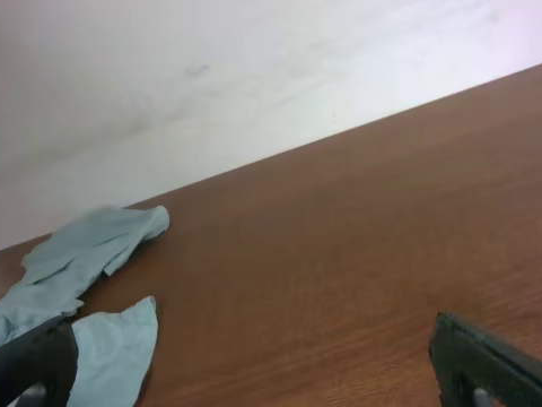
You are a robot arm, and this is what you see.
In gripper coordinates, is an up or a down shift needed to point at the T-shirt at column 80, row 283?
It's down in the gripper's frame.

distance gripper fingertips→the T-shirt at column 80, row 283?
41.2 cm from the fingertips.

